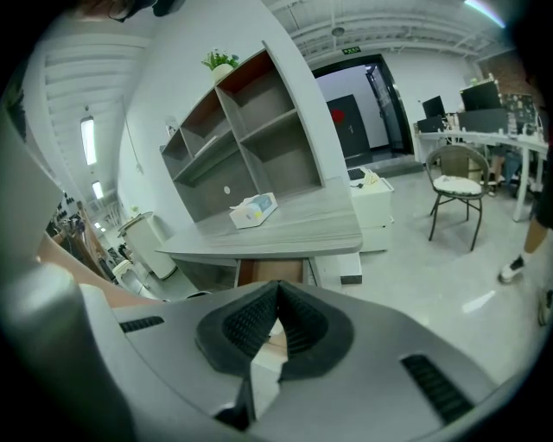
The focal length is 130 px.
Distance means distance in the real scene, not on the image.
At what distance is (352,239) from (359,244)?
0.01 m

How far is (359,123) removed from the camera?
2666mm

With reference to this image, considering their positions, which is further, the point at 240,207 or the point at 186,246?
the point at 186,246

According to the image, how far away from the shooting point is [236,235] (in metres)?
0.32

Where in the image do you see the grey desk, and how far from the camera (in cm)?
(294, 230), 23.2 cm

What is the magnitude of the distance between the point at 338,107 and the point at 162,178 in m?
4.09

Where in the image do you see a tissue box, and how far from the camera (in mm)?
[253,209], 303 mm

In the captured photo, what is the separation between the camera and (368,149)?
2920mm

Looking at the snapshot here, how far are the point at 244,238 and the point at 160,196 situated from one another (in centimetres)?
150.6

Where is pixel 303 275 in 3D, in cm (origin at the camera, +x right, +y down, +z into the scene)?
(4.8, 10.7, 23.2)

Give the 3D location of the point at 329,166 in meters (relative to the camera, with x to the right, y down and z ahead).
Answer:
(0.204, -0.211, 0.479)

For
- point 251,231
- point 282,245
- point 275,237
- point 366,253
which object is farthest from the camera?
point 366,253

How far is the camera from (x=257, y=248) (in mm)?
226

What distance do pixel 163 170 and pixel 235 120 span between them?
0.97m

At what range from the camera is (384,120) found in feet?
6.49

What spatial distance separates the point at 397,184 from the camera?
162.1 centimetres

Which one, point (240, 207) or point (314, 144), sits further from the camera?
point (314, 144)

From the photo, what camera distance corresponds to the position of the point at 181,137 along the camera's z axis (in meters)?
0.58

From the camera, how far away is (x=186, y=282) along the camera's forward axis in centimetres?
105.0
